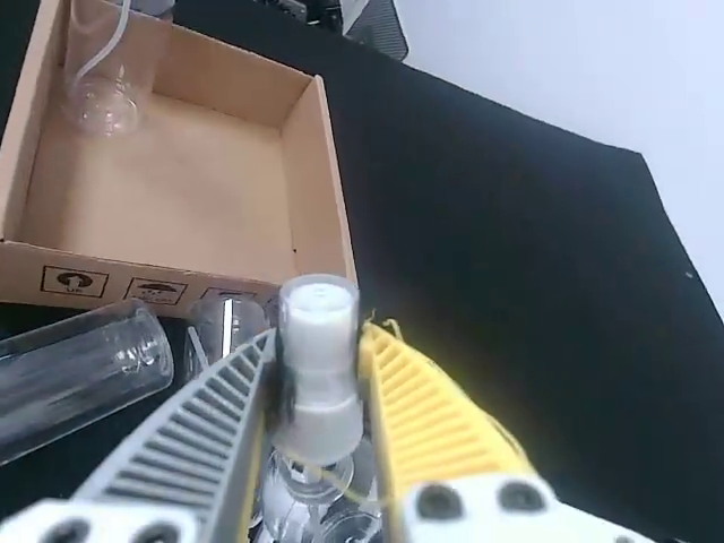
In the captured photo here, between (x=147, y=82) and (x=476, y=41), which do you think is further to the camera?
(x=476, y=41)

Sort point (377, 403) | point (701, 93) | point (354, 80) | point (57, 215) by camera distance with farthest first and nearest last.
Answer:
point (701, 93) > point (354, 80) > point (57, 215) > point (377, 403)

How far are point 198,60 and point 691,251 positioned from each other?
622 millimetres

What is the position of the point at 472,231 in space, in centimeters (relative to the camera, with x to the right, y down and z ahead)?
(10.2, -2.8, 43.0)

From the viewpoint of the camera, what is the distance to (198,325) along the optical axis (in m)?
0.246

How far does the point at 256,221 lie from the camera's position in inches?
12.87

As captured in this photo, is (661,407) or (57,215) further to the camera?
(661,407)

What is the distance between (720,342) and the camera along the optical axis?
0.545 meters

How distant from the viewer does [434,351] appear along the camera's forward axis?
0.339 m

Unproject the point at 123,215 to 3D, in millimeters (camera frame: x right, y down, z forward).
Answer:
(-124, -27, 284)

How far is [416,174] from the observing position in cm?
43.4

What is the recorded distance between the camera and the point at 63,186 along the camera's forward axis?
274mm

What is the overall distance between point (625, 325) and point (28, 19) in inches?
20.45

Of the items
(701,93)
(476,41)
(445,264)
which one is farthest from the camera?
(476,41)

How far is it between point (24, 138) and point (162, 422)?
7.34 inches

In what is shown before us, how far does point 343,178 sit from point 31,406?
25.3 cm

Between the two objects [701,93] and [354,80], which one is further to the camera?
[701,93]

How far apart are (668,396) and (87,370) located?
45.5 cm

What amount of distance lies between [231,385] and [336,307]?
0.029 metres

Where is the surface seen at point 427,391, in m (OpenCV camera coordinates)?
(0.016, 0.026, 0.103)

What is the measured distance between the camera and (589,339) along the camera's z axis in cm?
43.2

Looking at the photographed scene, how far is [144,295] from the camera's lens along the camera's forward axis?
23.8 centimetres

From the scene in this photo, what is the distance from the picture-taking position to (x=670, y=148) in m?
0.677
